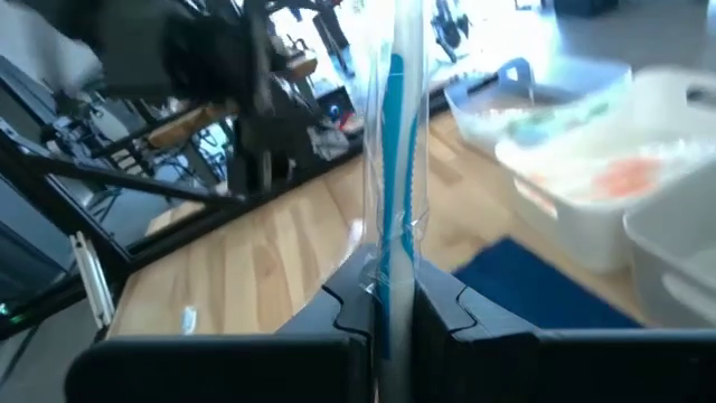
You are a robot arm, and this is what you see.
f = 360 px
Relative to the camera, pixel (120, 288) is deeper than pixel (538, 170) by 22.0 centimeters.
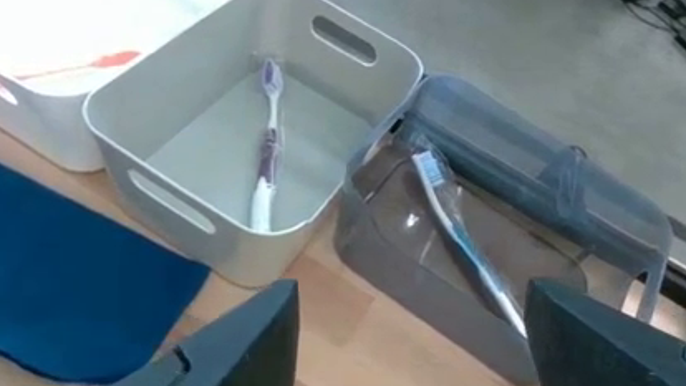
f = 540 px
Relative to the camera, pixel (613, 77) is deeper than pixel (290, 224) by 180.9 centimeters.
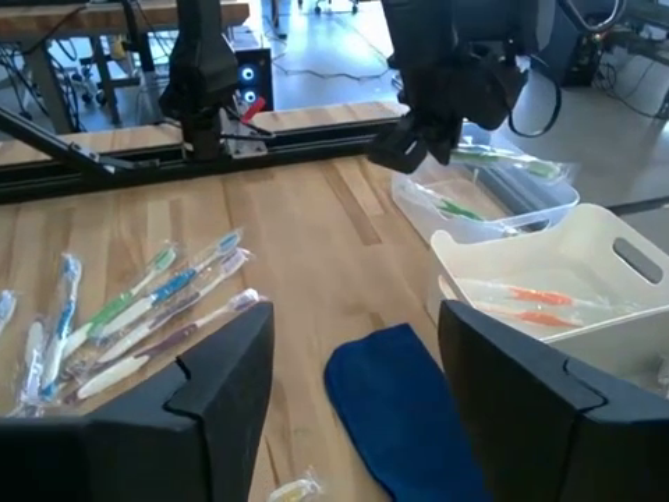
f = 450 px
Relative to the camera, pixel (346, 71) is deeper than pixel (630, 119) by 50.8 centimeters.
